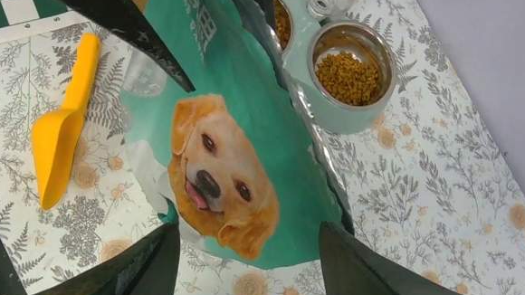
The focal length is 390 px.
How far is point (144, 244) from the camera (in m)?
0.12
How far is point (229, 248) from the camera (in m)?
0.27
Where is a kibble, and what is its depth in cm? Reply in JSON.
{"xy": [347, 77], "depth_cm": 56.5}
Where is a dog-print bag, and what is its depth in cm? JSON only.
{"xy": [224, 164], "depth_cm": 24.6}
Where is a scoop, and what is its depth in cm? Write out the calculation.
Location: (56, 129)
Edges: (43, 115), (82, 125)
Size in the image = √((82 - 43)² + (125 - 115)²) = 40 px
True size ≈ 4.6 cm
Depth = focal length × true size / size in the image = 390 × 4.6 / 40 = 44.8 cm
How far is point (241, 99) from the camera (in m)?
0.21
